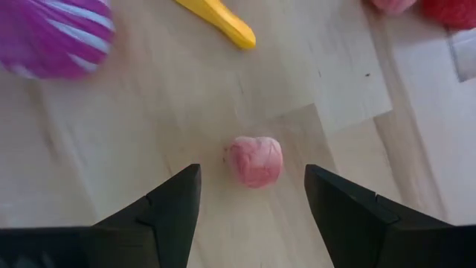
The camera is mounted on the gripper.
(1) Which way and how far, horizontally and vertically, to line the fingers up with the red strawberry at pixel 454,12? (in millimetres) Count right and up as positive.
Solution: +107, +72
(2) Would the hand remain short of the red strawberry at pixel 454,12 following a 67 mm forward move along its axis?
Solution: no
